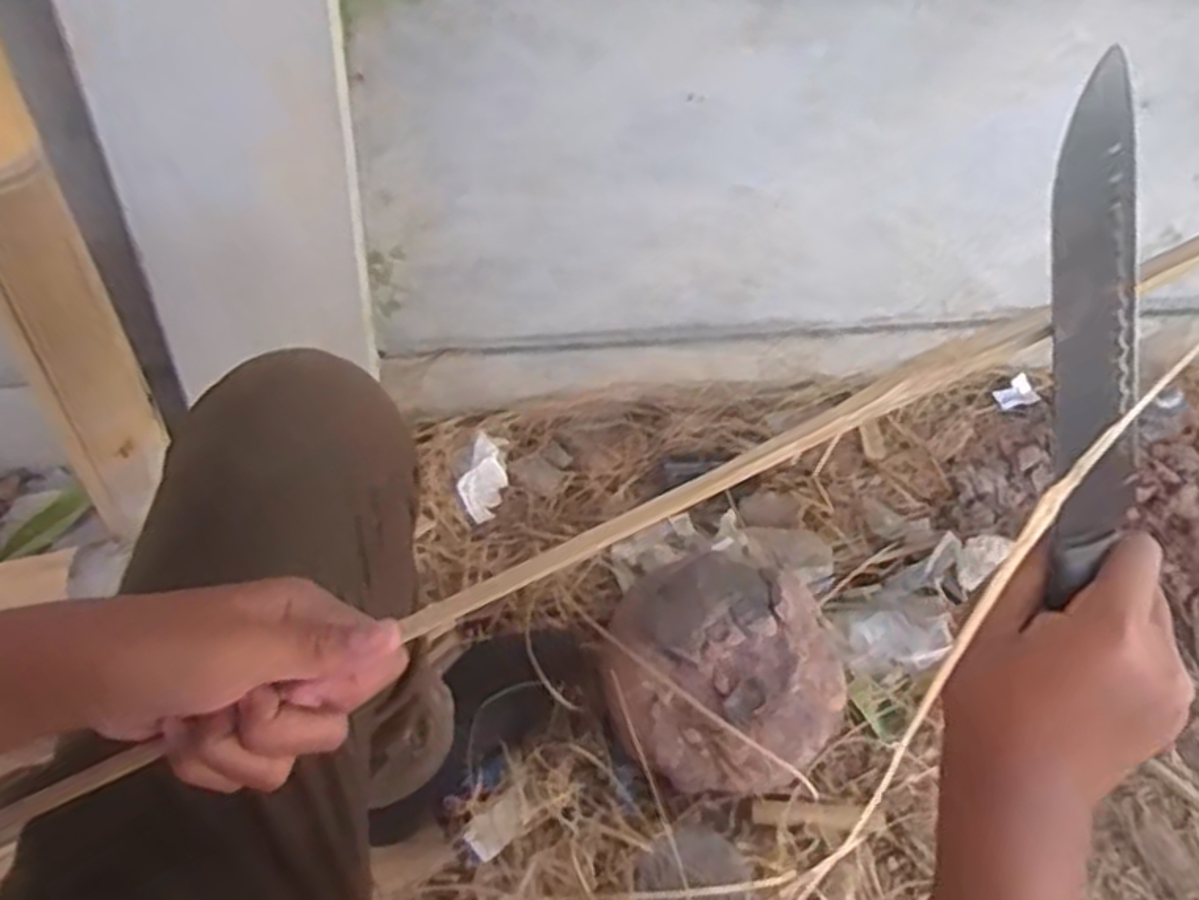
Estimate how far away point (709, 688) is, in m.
0.856
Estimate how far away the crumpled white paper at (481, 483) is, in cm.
112.9
